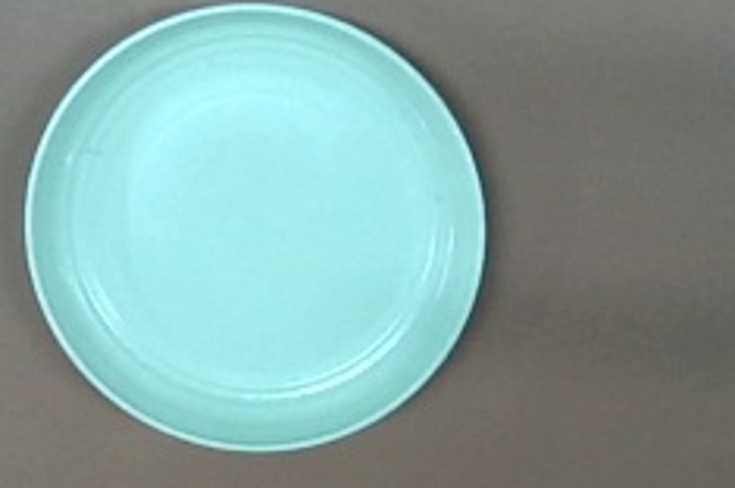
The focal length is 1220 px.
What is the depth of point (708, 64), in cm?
52.2
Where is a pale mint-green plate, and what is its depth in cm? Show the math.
Pixel: (258, 198)
Edge pixels: (26, 226), (483, 226)
Size in the image = 483 - 26 = 457 px
Real size ≈ 19.7 cm
Distance = focal length * real size / size in the image = 1220 * 19.7 / 457 = 52.6 cm
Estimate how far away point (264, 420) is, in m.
0.560
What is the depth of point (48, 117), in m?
0.533
